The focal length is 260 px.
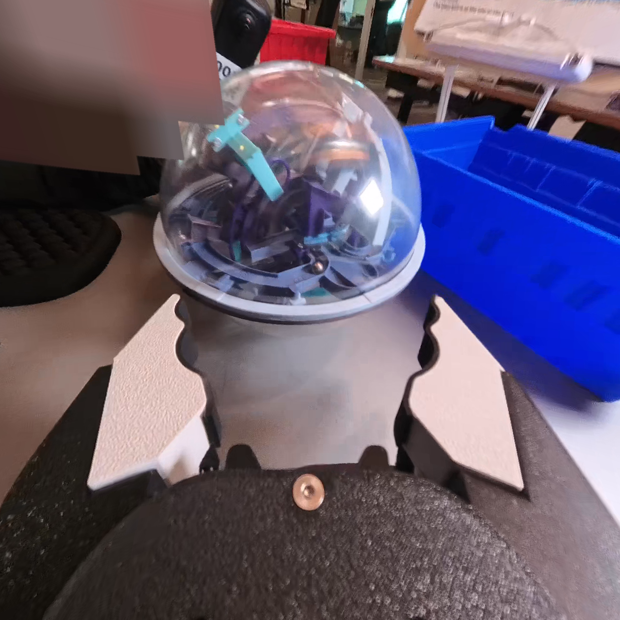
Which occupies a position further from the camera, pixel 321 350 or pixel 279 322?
pixel 321 350

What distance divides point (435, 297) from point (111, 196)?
0.35m

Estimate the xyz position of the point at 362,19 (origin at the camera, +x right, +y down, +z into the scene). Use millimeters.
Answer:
(916, -5064, 4540)

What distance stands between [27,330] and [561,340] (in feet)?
1.32

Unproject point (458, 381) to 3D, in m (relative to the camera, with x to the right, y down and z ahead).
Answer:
(0.044, 0.021, 0.078)

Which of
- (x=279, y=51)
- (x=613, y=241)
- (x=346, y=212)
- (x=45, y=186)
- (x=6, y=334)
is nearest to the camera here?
(x=346, y=212)

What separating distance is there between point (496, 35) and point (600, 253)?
356mm

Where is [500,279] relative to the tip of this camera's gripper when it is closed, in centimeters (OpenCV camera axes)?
(15.7, -1.1, 6.2)

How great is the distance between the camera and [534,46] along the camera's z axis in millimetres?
300

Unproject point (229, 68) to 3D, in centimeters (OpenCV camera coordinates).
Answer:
(-7.6, -22.7, 24.5)

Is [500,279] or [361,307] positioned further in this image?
[500,279]

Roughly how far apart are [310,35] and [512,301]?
78.0 centimetres

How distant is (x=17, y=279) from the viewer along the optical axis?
0.20 m

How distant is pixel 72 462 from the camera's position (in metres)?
0.06

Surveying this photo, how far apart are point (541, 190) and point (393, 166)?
31.6 cm

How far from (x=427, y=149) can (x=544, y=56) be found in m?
0.15

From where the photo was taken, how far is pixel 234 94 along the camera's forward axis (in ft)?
0.42

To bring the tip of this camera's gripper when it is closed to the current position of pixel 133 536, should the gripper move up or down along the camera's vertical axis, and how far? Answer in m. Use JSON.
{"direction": "down", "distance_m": 0.053}

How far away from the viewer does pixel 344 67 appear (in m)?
4.96

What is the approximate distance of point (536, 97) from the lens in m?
1.21

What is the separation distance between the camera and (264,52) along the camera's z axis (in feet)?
1.99

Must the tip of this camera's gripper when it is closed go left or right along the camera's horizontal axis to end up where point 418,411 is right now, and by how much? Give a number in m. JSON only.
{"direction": "right", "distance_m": 0.029}

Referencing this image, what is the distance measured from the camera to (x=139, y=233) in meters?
0.28

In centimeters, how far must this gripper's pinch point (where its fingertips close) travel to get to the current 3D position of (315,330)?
6.9

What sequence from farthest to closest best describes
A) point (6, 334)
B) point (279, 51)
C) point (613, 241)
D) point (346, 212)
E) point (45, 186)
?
point (279, 51), point (45, 186), point (6, 334), point (613, 241), point (346, 212)

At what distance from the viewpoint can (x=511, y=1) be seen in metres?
0.31

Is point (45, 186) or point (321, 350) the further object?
point (45, 186)
